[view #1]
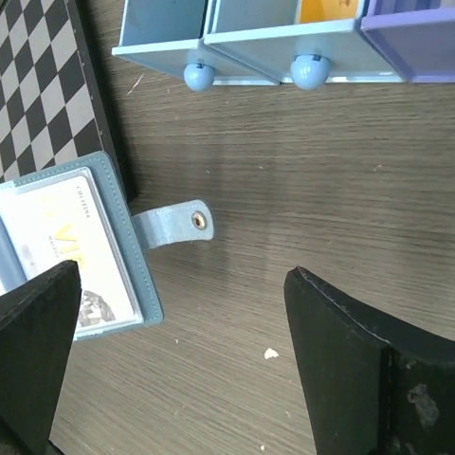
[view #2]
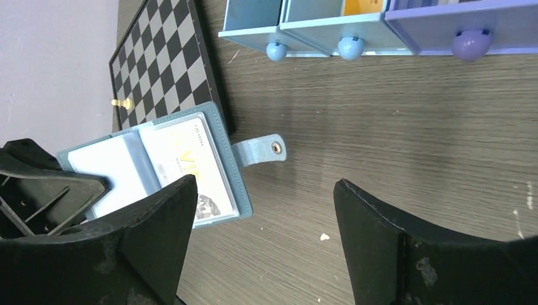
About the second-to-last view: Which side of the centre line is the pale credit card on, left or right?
Left
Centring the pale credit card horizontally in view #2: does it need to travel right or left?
Right
